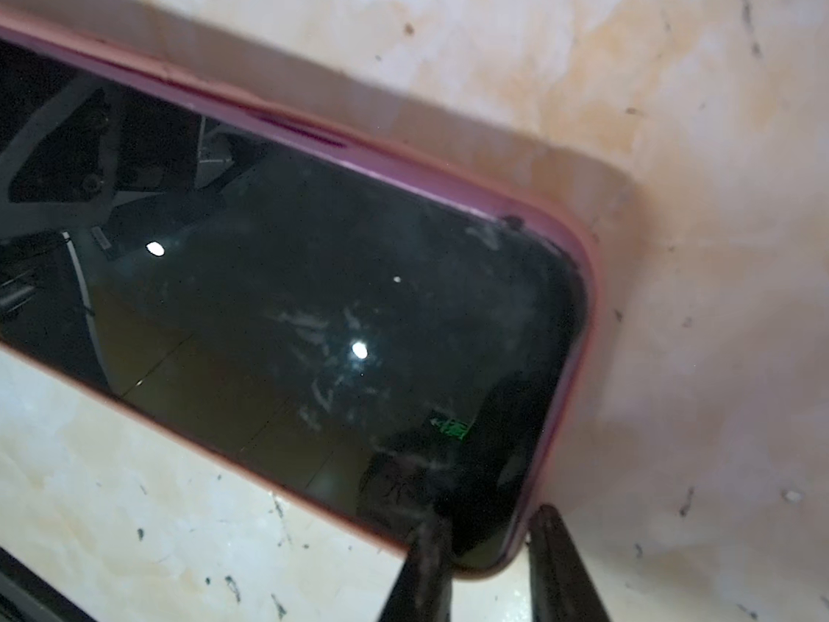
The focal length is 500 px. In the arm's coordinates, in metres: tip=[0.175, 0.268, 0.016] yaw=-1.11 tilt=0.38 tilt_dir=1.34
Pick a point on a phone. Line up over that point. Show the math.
Phone: at (334, 306)
Where the gripper would land: (480, 535)
Offset right in the image ≈ -0.024 m
Offset up in the image ≈ 0.042 m
Image right, in the arm's axes = (cos(yaw), sin(yaw)) = (cos(-1.11), sin(-1.11)) = (0.445, -0.896)
Image up, in the arm's axes = (-sin(yaw), cos(yaw)) = (0.896, 0.445)
Move = offset right · image right + offset up · image up = -0.024 · (0.445, -0.896) + 0.042 · (0.896, 0.445) = (0.027, 0.040) m
Target = tip + move = (0.175, 0.268) + (0.027, 0.040) = (0.202, 0.308) m
Length of the move = √(0.027² + 0.040²) = 0.048 m
Lined up already (within 0.02 m)? 0.048 ≥ 0.02, so no
